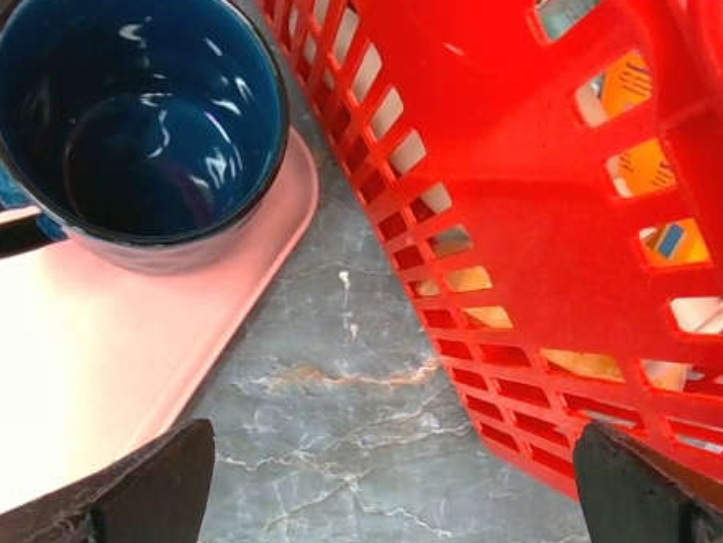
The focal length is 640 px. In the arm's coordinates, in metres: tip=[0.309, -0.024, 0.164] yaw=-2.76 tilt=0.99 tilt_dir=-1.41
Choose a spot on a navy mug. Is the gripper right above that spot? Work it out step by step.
Navy mug: pixel (135, 118)
Spot straight below the gripper: (288, 421)
Offset right in the image: about -0.067 m
Offset up in the image: about 0.127 m
Image right, in the arm's axes = (cos(yaw), sin(yaw)) = (cos(-2.76), sin(-2.76)) = (-0.928, -0.372)
Image up, in the arm's axes = (-sin(yaw), cos(yaw)) = (0.372, -0.928)
Move = offset right * image right + offset up * image up = -0.067 * (-0.928, -0.372) + 0.127 * (0.372, -0.928) = (0.109, -0.093) m
Goal = tip + move = (0.309, -0.024) + (0.109, -0.093) = (0.418, -0.117) m
Length of the move = sqrt(0.109^2 + (-0.093)^2) = 0.143 m
Lined up (within 0.02 m)? 0.143 >= 0.02, so no
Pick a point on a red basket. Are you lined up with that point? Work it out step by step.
Red basket: pixel (430, 61)
Spot straight below the gripper: (288, 421)
Offset right in the image: about 0.015 m
Offset up in the image: about 0.097 m
Image right, in the arm's axes = (cos(yaw), sin(yaw)) = (cos(-2.76), sin(-2.76)) = (-0.928, -0.372)
Image up, in the arm's axes = (-sin(yaw), cos(yaw)) = (0.372, -0.928)
Move = offset right * image right + offset up * image up = 0.015 * (-0.928, -0.372) + 0.097 * (0.372, -0.928) = (0.022, -0.096) m
Goal = tip + move = (0.309, -0.024) + (0.022, -0.096) = (0.331, -0.120) m
Length of the move = sqrt(0.022^2 + (-0.096)^2) = 0.098 m
Lined up (within 0.02 m)? 0.098 >= 0.02, so no
